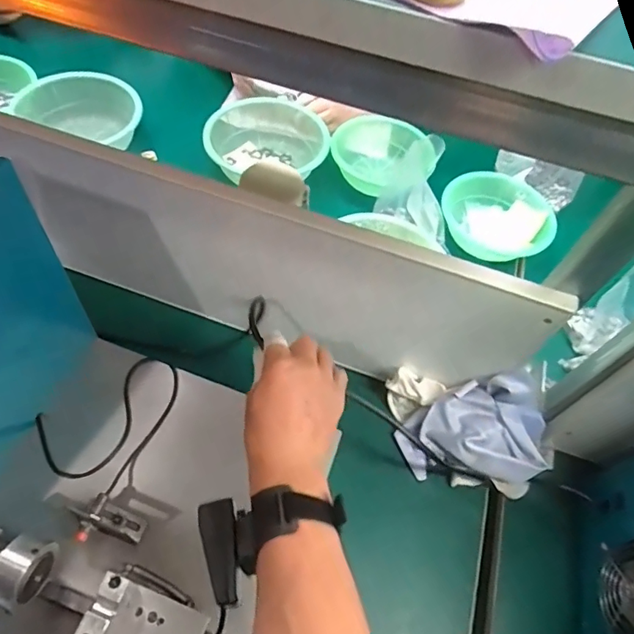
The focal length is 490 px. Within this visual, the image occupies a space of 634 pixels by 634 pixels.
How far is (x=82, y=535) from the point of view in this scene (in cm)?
42.5

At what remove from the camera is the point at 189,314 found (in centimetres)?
62.3

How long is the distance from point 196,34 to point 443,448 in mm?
454

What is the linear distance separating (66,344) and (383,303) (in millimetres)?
374

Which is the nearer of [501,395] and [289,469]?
[289,469]

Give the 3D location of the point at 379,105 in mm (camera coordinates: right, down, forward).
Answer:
(32, -108, 253)

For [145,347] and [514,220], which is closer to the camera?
[145,347]

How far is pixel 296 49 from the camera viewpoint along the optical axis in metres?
0.229

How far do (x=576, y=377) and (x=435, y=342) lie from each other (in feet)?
0.479

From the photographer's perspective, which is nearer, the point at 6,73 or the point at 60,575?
the point at 60,575

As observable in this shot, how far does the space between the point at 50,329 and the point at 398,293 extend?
0.398m

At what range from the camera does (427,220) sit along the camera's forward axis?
2.181ft

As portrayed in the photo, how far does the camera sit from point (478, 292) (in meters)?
0.522

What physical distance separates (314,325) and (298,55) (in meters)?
0.364

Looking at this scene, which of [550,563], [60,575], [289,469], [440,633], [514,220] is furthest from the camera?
[514,220]

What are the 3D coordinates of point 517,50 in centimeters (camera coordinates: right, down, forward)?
(7.8, -10.4, 19.6)

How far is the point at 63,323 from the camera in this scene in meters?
0.552

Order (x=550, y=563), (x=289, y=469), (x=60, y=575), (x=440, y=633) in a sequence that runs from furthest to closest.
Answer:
1. (x=550, y=563)
2. (x=440, y=633)
3. (x=60, y=575)
4. (x=289, y=469)

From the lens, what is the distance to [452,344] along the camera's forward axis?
22.10 inches

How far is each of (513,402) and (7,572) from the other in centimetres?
49.0

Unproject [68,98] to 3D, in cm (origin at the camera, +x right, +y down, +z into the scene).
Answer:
(-39.6, -34.7, 76.6)

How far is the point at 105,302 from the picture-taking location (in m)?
0.617

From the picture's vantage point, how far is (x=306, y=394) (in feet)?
1.307
